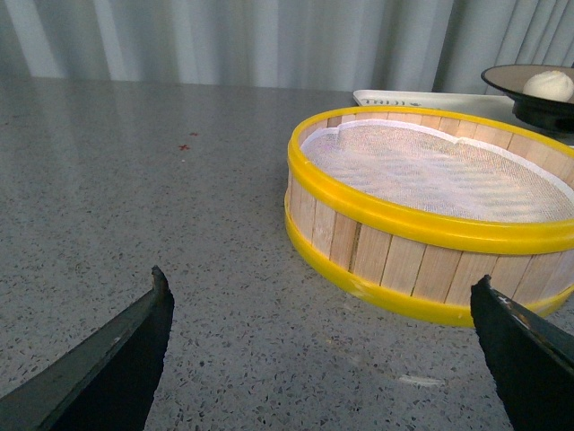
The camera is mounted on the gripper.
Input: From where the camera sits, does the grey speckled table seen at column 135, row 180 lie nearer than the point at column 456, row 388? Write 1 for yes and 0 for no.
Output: 0
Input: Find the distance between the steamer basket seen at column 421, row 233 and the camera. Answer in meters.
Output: Its depth is about 0.179 meters.
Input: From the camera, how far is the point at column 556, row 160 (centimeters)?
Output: About 28.4 centimeters from the camera.
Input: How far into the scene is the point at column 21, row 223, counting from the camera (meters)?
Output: About 0.274 meters from the camera.
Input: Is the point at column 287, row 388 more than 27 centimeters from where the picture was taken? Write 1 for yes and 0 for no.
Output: 0
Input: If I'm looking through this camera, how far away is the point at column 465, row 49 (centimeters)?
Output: Approximately 67.2 centimeters.
